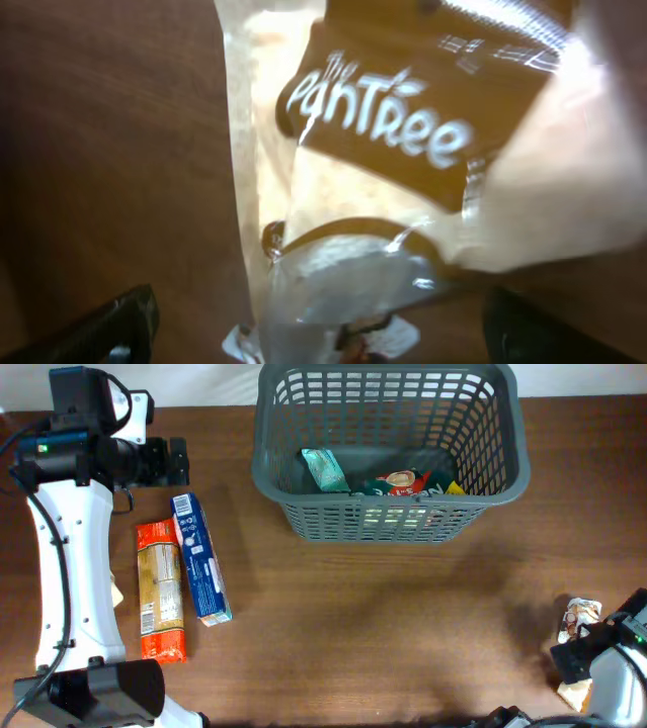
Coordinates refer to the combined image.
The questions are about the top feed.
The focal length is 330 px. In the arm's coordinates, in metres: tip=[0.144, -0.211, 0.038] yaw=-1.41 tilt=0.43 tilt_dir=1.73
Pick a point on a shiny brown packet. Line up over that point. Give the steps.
Shiny brown packet: at (404, 132)
Spot straight below the gripper: (328, 289)
Error right in the picture ≈ 0.016 m
Error up in the picture ≈ 0.050 m
Picture right, in the arm's axes = (cos(yaw), sin(yaw)) = (cos(-1.41), sin(-1.41)) = (0.160, -0.987)
Picture up, in the arm's axes = (-sin(yaw), cos(yaw)) = (0.987, 0.160)
Move = error right * picture right + error up * picture up = 0.016 * (0.160, -0.987) + 0.050 * (0.987, 0.160) = (0.052, -0.008) m
Target = tip + move = (0.144, -0.211) + (0.052, -0.008) = (0.196, -0.219) m
Distance to move = sqrt(0.052^2 + (-0.008)^2) = 0.053 m
Already lined up (within 0.02 m)? 0.053 >= 0.02, so no
